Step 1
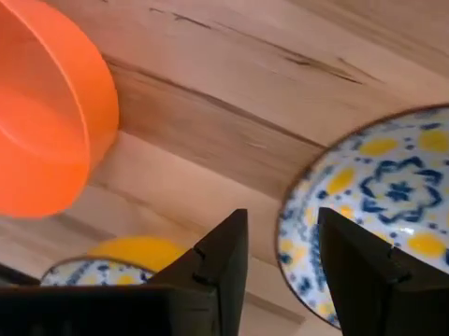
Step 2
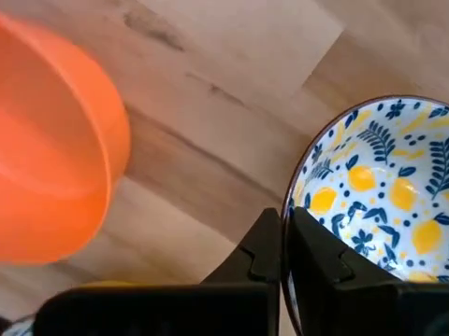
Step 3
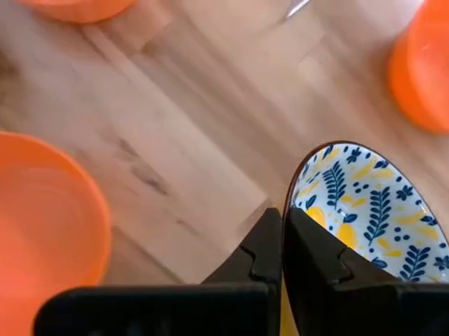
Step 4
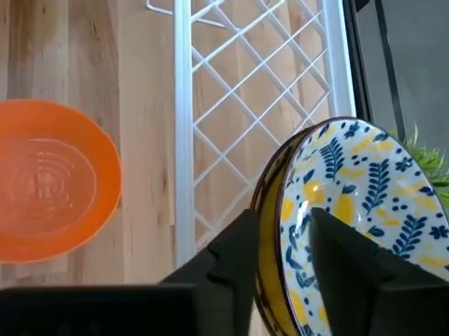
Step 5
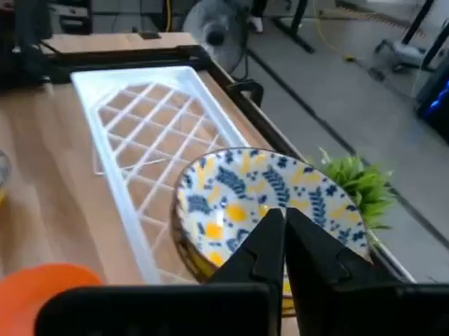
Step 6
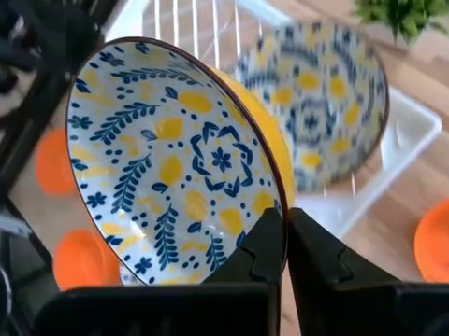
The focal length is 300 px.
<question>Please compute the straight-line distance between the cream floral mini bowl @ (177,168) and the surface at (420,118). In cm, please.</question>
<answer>18.8 centimetres</answer>
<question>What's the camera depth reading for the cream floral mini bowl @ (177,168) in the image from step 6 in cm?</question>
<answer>16.4 centimetres</answer>
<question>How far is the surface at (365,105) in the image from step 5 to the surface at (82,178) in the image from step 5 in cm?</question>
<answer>272.5 centimetres</answer>
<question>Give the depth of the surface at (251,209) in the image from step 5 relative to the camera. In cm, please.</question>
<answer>21.9 centimetres</answer>
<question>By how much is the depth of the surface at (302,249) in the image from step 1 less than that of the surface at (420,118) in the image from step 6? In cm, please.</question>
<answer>4.8 centimetres</answer>
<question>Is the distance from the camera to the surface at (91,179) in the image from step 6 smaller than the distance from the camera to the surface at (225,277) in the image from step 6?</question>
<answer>No</answer>
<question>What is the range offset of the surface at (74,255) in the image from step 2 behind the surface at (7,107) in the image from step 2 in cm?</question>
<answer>4.6 centimetres</answer>
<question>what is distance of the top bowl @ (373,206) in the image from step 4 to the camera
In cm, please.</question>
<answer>16.6 centimetres</answer>
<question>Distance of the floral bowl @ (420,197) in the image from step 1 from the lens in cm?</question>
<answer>15.1 centimetres</answer>
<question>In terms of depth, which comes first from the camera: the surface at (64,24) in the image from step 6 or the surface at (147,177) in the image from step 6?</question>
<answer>The surface at (147,177) in the image from step 6</answer>
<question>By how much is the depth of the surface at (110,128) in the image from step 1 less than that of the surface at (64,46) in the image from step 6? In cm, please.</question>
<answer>41.4 centimetres</answer>
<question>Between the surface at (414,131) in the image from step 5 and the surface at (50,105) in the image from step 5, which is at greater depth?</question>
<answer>The surface at (414,131) in the image from step 5</answer>
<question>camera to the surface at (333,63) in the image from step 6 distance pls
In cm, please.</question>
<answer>20.6 centimetres</answer>
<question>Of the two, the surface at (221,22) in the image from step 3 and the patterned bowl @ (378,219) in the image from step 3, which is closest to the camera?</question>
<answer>The patterned bowl @ (378,219) in the image from step 3</answer>
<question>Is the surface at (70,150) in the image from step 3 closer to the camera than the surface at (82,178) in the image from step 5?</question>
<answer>Yes</answer>
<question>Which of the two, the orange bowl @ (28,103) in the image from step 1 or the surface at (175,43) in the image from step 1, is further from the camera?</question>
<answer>The orange bowl @ (28,103) in the image from step 1</answer>
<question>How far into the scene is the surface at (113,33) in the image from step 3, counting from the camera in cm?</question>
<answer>22.7 centimetres</answer>
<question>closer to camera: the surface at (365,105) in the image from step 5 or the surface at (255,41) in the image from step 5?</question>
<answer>The surface at (365,105) in the image from step 5</answer>
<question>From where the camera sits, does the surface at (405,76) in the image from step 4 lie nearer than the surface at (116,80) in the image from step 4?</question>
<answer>No</answer>
